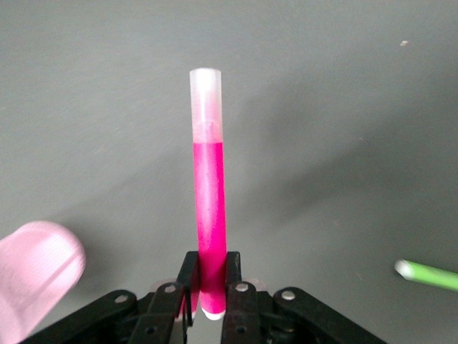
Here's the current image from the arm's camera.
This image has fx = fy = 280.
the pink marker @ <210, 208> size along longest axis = 13.0 centimeters.
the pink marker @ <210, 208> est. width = 1.6 centimeters.
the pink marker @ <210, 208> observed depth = 14.2 centimeters.
